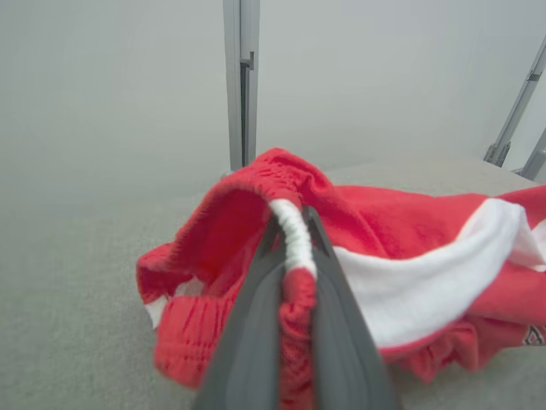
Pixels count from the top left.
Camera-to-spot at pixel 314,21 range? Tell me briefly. Looks like 55.1 cm.
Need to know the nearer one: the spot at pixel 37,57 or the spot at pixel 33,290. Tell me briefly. The nearer one is the spot at pixel 33,290.
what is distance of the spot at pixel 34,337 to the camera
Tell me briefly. 19.5 cm or so.
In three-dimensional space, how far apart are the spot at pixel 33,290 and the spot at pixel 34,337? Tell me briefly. About 4.8 cm apart.
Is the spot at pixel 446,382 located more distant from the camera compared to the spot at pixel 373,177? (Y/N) N
